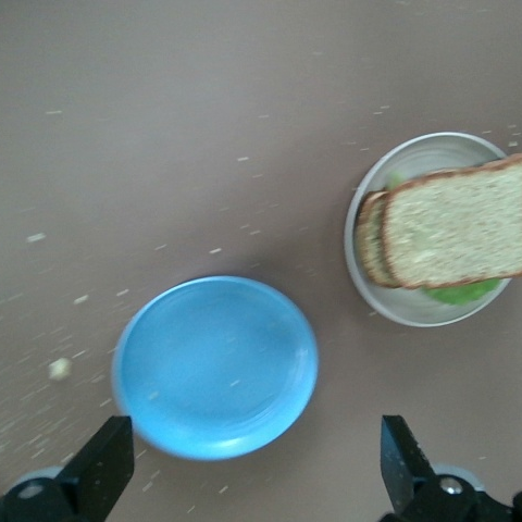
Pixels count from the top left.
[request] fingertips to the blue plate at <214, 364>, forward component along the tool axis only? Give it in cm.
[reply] Approximately 26.4 cm.
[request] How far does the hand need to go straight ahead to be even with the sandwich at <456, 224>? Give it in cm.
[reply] About 22.4 cm along the axis.
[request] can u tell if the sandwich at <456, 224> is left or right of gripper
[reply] From what I can see, right.
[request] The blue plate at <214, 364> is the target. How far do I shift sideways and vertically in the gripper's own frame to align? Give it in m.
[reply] Move the gripper 0.063 m left and 0.063 m down.
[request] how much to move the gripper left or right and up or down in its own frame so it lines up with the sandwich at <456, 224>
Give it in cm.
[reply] The in-plane displacement from the gripper axis to the sandwich at <456, 224> amounts to 16.4 cm right and 8.0 cm up.
